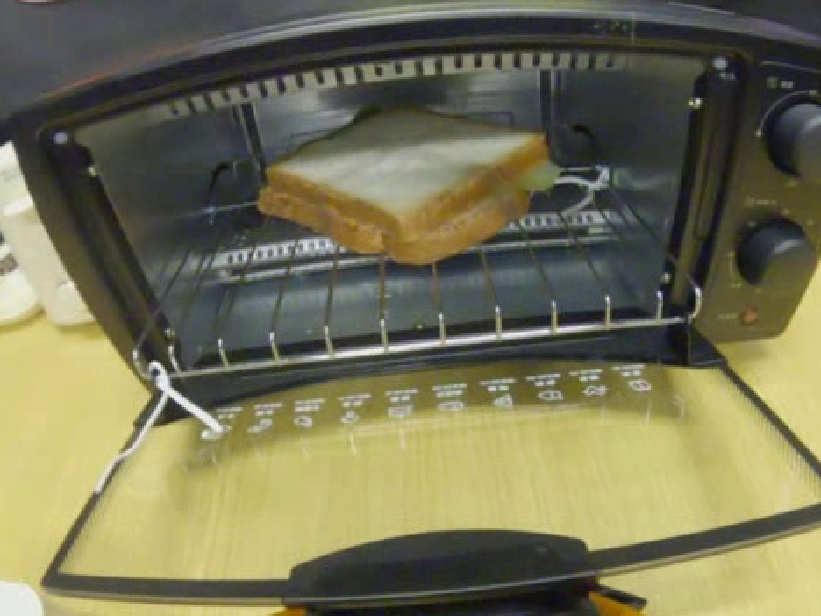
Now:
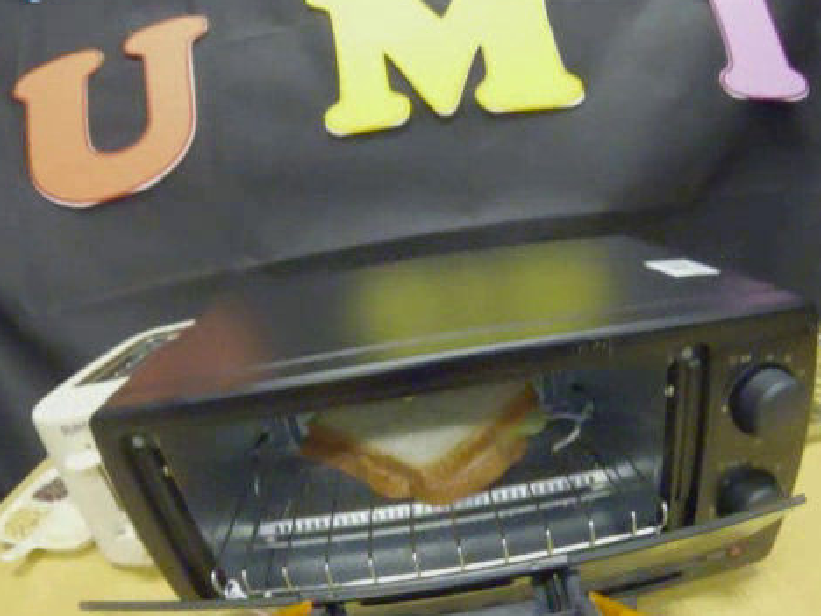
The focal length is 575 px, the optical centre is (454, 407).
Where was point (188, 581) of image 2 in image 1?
[125, 327]
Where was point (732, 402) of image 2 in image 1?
[767, 128]
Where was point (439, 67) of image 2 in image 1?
out of view
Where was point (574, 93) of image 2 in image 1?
out of view
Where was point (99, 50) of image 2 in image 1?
out of view
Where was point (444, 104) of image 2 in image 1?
out of view
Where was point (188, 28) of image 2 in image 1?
out of view
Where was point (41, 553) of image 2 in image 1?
out of view
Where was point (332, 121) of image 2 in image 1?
out of view
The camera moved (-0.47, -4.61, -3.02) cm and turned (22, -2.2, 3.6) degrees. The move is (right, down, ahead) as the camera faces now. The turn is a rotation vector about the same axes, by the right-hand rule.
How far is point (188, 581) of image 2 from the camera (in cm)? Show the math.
Match in image 1: (125, 327)
Lens distortion: too large to triangulate
Depth by eye ≈ 23.3 cm
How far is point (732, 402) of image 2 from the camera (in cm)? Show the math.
Match in image 1: (767, 128)
Lens distortion: too large to triangulate
Depth by eye ≈ 21.9 cm
